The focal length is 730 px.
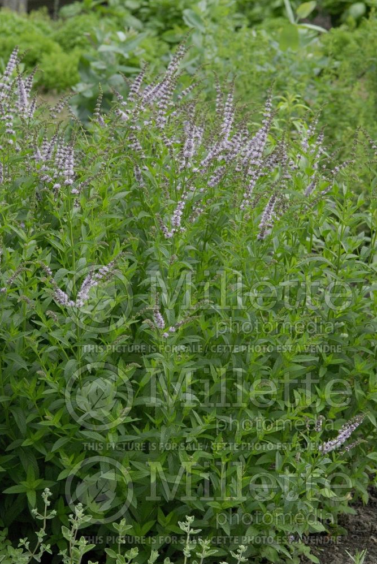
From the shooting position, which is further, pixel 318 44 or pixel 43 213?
pixel 318 44

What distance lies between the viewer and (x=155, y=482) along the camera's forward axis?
124 inches

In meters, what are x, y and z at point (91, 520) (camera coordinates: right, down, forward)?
(-0.41, 1.01, 3.09)

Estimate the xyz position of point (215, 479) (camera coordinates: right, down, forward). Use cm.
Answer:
(12, 86, 316)

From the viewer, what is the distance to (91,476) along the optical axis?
313cm

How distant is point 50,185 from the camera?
370 cm

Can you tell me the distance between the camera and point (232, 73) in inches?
314

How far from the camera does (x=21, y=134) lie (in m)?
4.56

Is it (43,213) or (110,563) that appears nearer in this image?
(110,563)

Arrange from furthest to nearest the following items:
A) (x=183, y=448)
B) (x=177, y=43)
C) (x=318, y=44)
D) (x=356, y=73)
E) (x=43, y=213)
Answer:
(x=177, y=43)
(x=318, y=44)
(x=356, y=73)
(x=43, y=213)
(x=183, y=448)

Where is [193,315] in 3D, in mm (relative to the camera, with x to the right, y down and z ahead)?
(23, 155, 3328)

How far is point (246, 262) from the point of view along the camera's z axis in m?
3.37

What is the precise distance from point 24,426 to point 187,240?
3.61ft

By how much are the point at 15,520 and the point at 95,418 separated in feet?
2.89

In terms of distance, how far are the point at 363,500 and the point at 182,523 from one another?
1.38 m

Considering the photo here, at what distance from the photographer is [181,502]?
335 cm

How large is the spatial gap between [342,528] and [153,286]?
171cm

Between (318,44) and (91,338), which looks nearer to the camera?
(91,338)

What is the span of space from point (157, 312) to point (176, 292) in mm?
517

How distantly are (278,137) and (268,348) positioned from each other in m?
1.48

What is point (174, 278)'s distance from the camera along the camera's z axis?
3.33 metres

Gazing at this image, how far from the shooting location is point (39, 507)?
10.9ft

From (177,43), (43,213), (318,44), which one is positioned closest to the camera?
(43,213)
